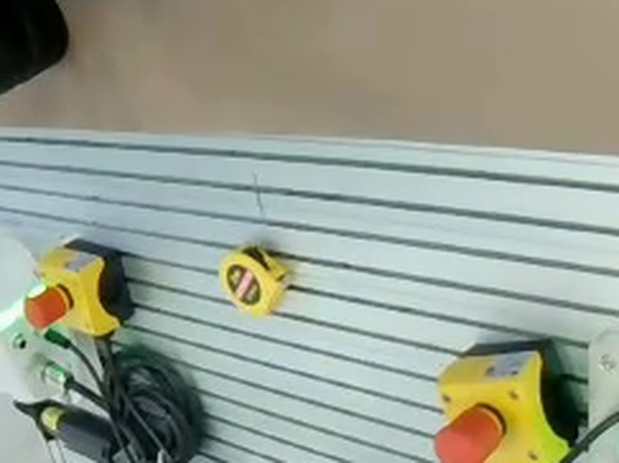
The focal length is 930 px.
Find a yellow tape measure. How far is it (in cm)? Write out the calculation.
Location: (256, 278)
Opposite edges: (254, 248), (254, 314)
Apparent size = 314 - 248 = 66 px
Actual size ≈ 6.0 cm
Distance = focal length * actual size / apparent size = 930 * 6.0 / 66 = 84.5 cm
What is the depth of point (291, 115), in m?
0.52
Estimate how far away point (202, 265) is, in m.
0.87
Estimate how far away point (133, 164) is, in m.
0.87
